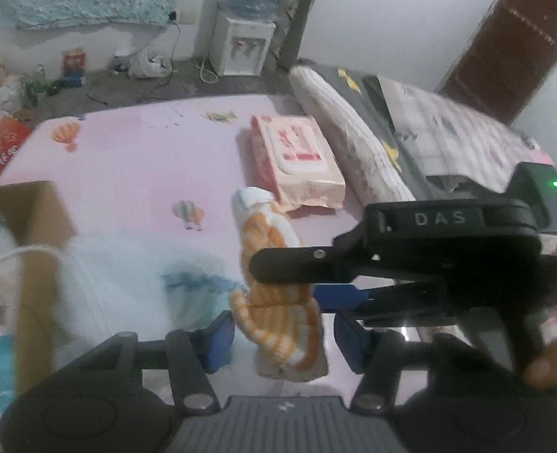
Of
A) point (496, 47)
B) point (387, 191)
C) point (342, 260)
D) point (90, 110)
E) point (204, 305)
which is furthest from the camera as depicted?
point (496, 47)

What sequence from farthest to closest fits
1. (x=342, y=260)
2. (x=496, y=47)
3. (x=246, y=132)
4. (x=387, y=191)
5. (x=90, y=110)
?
1. (x=496, y=47)
2. (x=90, y=110)
3. (x=246, y=132)
4. (x=387, y=191)
5. (x=342, y=260)

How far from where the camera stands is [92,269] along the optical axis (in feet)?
0.617

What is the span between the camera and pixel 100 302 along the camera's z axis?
7.04 inches

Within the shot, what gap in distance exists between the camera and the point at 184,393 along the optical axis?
0.061 m

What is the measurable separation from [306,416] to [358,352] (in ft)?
0.173

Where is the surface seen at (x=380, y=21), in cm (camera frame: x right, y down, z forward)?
(67.1, -140.0, 153.0)

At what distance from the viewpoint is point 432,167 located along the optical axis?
48.0 cm

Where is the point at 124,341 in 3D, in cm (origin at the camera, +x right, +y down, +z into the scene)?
(-5.3, 3.8, 8.5)

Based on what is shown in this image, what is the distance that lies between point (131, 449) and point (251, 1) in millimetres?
1614

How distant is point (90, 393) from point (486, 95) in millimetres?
2688

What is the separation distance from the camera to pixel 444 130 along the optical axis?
0.530m

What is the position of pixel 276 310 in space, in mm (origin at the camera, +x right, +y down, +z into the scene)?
(-1, 43, 147)

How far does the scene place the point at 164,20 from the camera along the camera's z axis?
1.187m

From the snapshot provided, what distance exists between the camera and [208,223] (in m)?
0.374

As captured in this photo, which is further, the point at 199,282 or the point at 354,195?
the point at 354,195

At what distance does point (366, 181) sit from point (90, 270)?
0.368 m

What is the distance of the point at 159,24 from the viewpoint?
46.97 inches

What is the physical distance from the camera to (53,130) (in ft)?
1.308

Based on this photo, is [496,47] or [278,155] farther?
[496,47]

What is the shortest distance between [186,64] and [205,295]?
5.423 ft

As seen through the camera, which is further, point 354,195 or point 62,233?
point 354,195

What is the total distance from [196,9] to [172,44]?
246mm
